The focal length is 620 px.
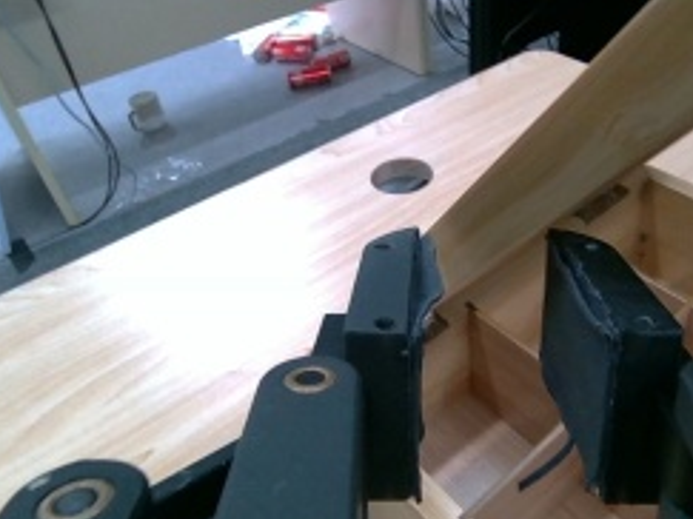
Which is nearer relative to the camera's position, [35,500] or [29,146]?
[35,500]

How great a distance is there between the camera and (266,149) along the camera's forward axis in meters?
1.833

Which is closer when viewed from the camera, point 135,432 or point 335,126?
point 135,432

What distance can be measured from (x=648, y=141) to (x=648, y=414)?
0.042 m

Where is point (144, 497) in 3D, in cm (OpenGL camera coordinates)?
(-1.8, -2.2, -6.0)

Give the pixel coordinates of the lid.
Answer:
(665, 78)

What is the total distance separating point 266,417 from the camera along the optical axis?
6.4 centimetres

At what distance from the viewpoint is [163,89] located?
2.232 m

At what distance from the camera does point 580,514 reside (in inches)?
10.32

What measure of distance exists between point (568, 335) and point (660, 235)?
0.290 meters

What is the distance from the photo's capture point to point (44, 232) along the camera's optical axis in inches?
65.86

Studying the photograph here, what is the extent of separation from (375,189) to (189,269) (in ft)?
0.484

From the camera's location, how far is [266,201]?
19.29 inches

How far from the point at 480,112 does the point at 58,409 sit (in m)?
0.394

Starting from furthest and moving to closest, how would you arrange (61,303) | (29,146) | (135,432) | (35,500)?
(29,146) → (61,303) → (135,432) → (35,500)

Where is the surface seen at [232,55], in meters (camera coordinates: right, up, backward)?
(-0.419, 0.771, -2.396)

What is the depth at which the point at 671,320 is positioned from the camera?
0.232 ft

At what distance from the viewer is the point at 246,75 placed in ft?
7.326
